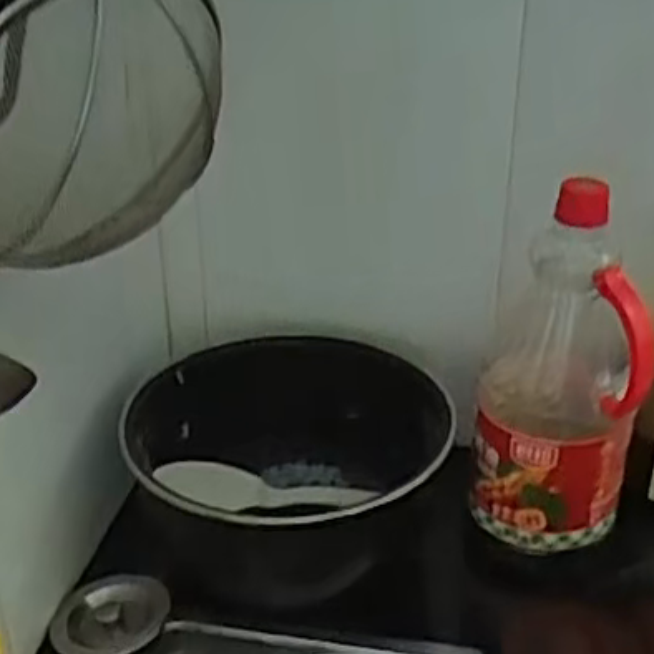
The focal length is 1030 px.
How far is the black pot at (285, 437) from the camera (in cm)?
76.4
